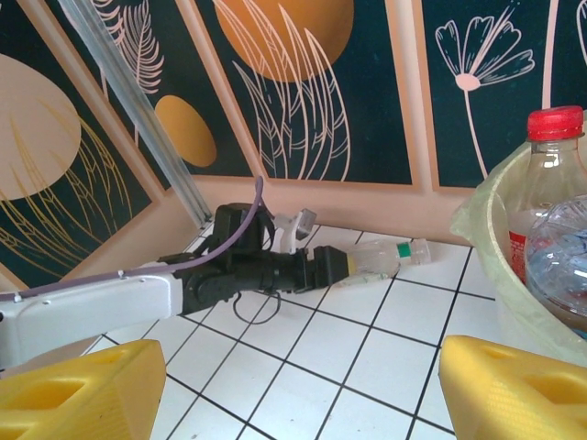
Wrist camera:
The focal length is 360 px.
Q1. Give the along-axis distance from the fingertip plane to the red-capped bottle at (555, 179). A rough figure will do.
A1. 17cm.

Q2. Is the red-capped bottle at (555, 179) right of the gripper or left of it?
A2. Right.

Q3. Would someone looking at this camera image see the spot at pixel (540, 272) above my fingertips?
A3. Yes.

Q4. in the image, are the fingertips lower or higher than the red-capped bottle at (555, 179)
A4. Lower.

